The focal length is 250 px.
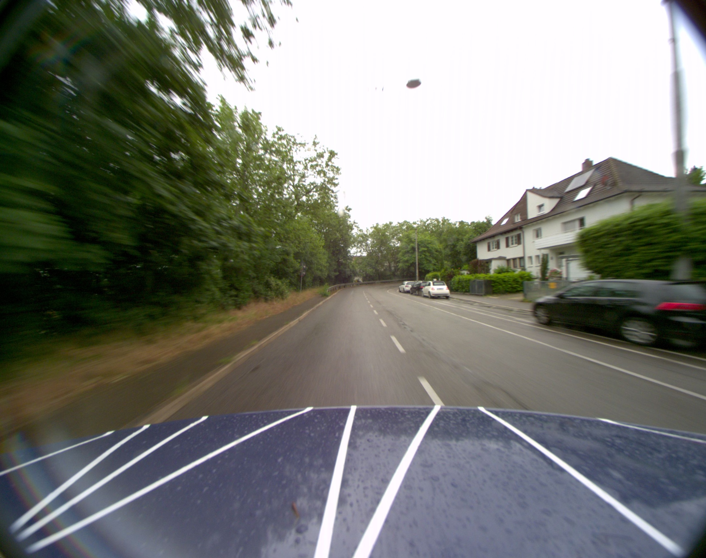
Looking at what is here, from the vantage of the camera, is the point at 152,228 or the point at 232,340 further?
the point at 232,340

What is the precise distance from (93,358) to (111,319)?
42.3 inches

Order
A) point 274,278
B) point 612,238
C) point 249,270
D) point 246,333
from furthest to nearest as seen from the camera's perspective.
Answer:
point 274,278
point 249,270
point 612,238
point 246,333

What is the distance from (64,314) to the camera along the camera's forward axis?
195 inches

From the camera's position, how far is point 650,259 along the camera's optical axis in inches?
309

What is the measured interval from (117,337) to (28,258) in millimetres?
4511

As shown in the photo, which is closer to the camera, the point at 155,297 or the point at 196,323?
the point at 155,297

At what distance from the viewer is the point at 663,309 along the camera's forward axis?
497cm

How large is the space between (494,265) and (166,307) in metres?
32.6

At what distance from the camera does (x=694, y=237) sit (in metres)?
7.04

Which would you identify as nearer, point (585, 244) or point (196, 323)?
point (196, 323)

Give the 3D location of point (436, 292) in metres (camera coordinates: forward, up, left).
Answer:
(20.28, -0.87, -6.73)

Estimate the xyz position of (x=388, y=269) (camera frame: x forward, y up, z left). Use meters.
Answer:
(71.35, 3.58, -9.88)

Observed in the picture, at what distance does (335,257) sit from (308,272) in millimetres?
18546

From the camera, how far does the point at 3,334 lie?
13.7 ft

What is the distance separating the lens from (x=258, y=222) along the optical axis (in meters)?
13.4

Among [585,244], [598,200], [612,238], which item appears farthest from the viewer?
[598,200]

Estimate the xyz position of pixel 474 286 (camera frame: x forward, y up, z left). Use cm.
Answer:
(2130, -43, -1035)

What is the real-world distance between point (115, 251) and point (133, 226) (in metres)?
1.30

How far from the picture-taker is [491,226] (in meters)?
40.4

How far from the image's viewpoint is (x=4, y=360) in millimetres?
4002

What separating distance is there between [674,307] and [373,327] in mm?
6945

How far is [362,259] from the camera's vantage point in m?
69.9
